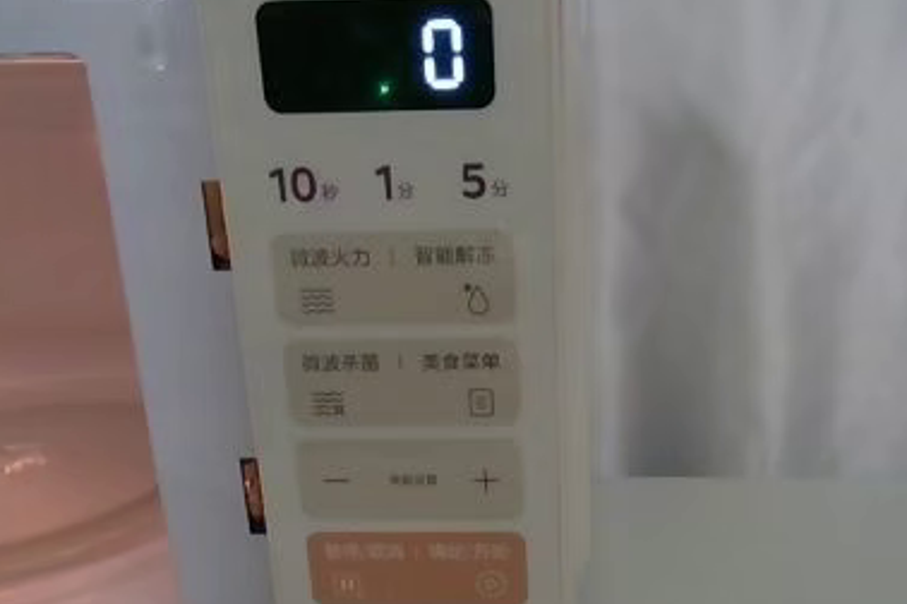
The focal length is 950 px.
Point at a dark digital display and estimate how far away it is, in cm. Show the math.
Position in the image: (399, 53)
Endpoints: (260, 57), (493, 51)
Apparent size = √((493 - 260)² + (57 - 51)²) = 233 px
Actual size ≈ 5.2 cm
Distance from the camera = focal length × actual size / apparent size = 950 × 5.2 / 233 = 21.2 cm
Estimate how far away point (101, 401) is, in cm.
50.4
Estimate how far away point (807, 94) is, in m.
0.532
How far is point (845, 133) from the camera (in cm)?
53.7
